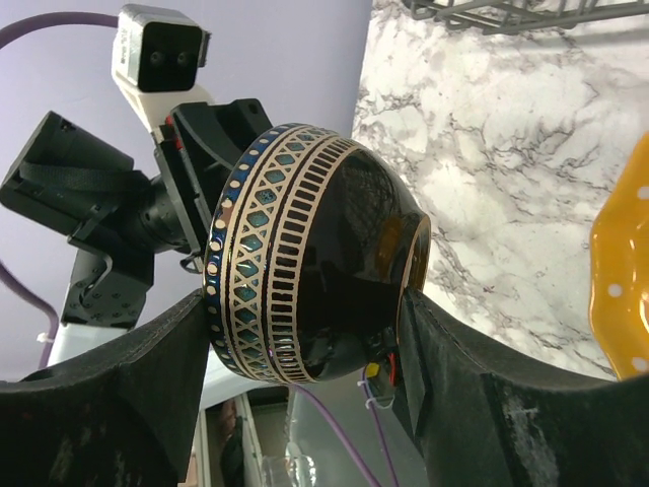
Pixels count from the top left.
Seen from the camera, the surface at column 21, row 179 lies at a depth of 0.252 m.
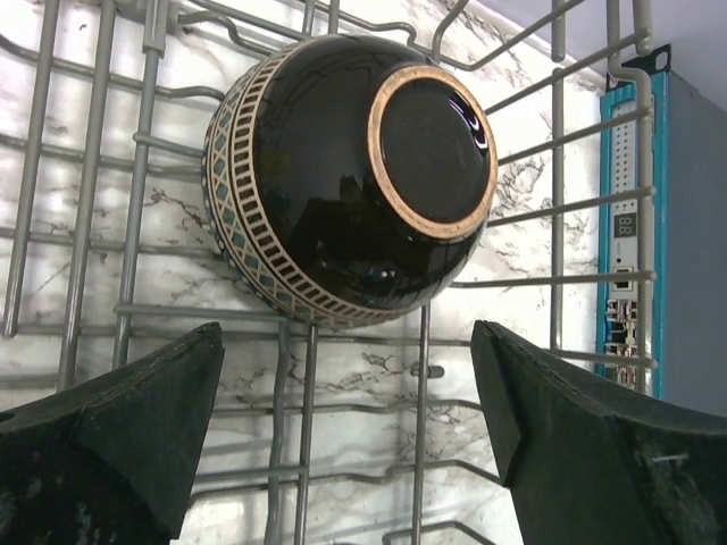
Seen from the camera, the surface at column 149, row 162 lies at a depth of 0.161 m.
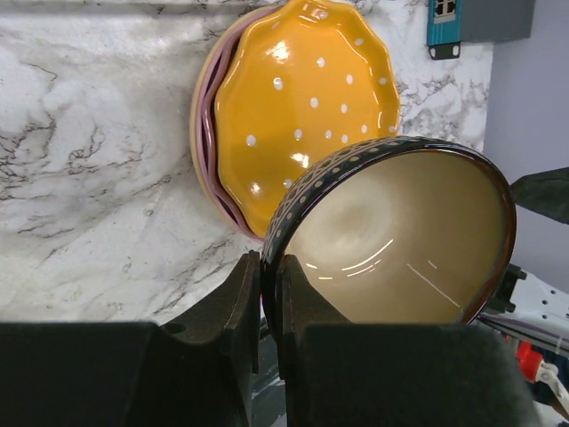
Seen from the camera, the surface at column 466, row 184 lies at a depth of 0.145 m.
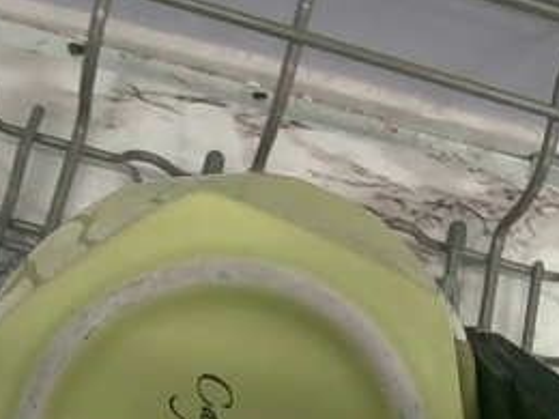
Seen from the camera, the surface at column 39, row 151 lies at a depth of 0.267 m.
